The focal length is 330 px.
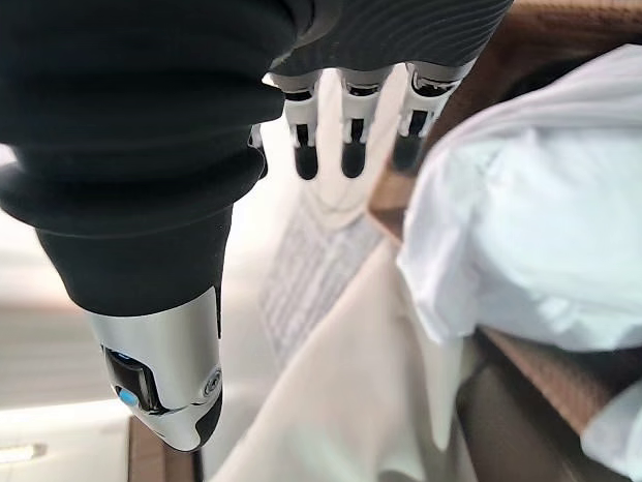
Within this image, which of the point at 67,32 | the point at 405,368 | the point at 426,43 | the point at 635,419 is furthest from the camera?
the point at 405,368

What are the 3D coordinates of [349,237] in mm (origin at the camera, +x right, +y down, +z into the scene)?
(83, -10, 914)

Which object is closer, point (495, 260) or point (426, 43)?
point (426, 43)

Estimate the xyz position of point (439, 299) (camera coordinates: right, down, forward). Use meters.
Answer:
(0.107, 0.052, 0.296)

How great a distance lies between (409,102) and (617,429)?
0.281 meters

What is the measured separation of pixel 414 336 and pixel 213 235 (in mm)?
331

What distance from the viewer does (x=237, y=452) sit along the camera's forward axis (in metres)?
0.378

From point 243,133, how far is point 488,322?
12.41 inches

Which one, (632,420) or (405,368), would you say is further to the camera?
(405,368)

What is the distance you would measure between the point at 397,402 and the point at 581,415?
0.459 ft

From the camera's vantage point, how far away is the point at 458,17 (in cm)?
8.7

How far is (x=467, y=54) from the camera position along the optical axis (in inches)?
4.17

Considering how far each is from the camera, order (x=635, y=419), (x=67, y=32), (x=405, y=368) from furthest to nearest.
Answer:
(x=405, y=368) → (x=635, y=419) → (x=67, y=32)

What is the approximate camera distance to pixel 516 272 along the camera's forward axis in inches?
10.54

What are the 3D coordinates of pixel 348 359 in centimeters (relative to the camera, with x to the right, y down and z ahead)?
(3.1, 12.8, 35.1)

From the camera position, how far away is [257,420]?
372mm

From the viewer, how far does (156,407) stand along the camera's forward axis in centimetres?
8.5

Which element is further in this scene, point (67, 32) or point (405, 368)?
point (405, 368)

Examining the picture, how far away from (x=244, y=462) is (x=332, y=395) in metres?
0.129

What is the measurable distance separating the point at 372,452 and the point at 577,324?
0.197m

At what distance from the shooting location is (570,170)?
24.3 cm

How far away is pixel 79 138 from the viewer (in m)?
0.047

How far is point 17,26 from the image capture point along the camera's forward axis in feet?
0.137
